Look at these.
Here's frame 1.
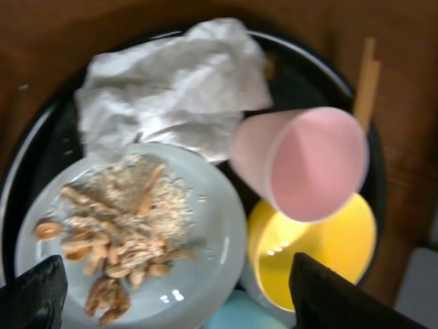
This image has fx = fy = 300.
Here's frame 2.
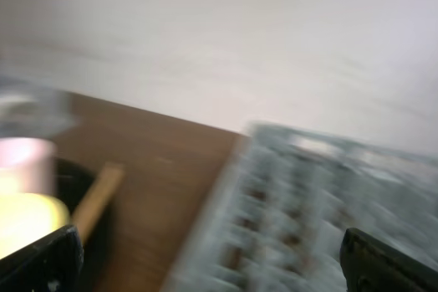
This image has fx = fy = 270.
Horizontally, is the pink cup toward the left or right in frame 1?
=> right
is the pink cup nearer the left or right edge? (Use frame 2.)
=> left
